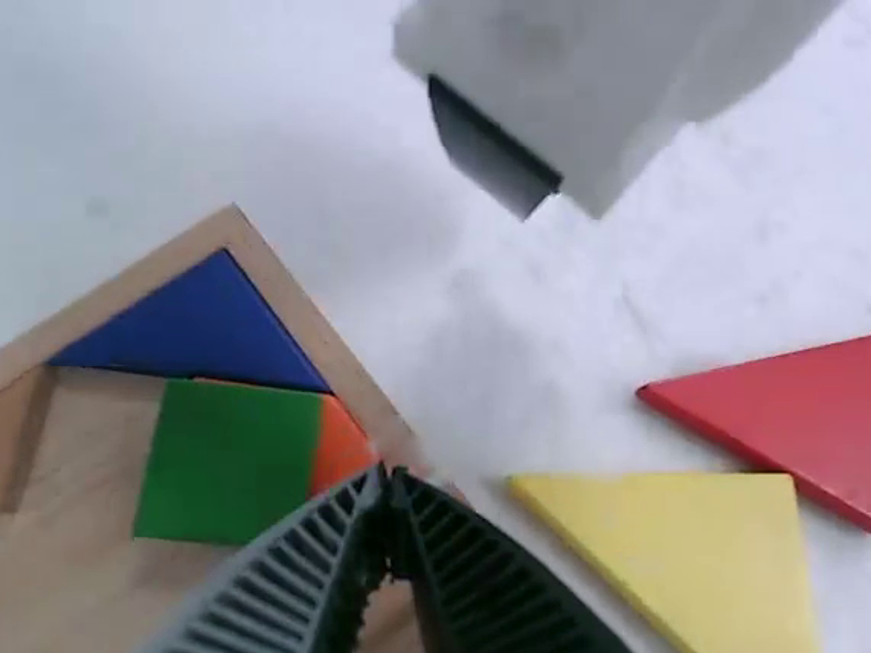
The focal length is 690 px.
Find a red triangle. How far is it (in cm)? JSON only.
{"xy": [809, 421], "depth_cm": 17.2}
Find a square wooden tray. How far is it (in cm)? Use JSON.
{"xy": [276, 292], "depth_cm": 17.5}
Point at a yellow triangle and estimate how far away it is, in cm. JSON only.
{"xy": [688, 563], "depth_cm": 16.0}
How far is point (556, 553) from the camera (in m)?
0.17
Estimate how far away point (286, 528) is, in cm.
10.3
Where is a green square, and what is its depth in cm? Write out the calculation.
Pixel: (231, 458)
Edges: (149, 456), (312, 473)
Apparent size = √((312 − 149)² + (473 − 456)²) = 164 px
Physical size ≈ 3.6 cm
Depth = focal length × physical size ÷ apparent size = 690 × 3.6 ÷ 164 = 15.1 cm
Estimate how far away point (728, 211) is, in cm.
19.7
